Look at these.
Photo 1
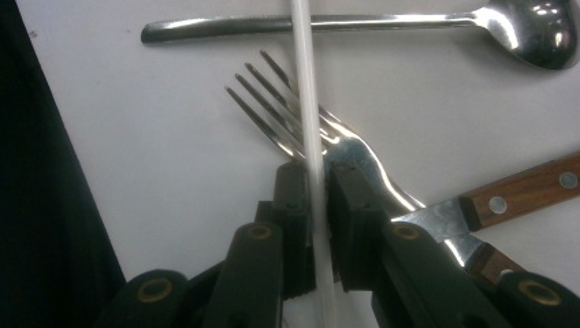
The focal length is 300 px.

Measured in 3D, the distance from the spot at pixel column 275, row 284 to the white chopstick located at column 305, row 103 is 6.3 centimeters.
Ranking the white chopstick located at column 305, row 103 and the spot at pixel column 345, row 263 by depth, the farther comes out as the white chopstick located at column 305, row 103.
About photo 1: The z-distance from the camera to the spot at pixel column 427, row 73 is 12.1 centimeters.
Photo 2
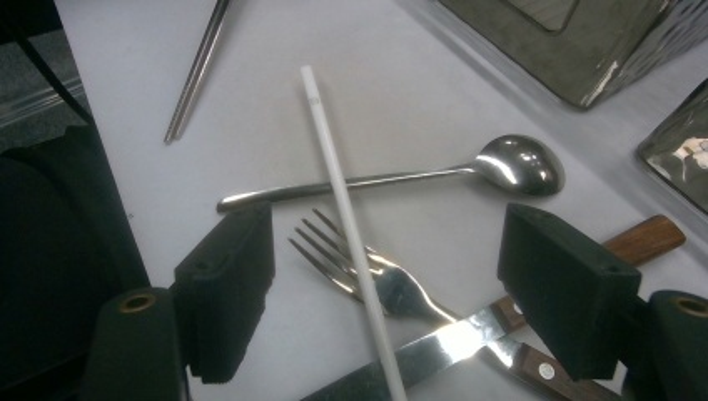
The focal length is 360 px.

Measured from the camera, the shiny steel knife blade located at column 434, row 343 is 14.6 centimeters away.
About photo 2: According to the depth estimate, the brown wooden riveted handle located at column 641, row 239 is 16.2 centimeters from the camera.
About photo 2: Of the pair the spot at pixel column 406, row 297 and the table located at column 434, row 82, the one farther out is the table located at column 434, row 82.
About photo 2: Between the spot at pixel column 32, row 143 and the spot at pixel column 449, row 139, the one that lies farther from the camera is the spot at pixel column 32, row 143.
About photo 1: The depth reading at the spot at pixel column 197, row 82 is 12.1 centimeters.
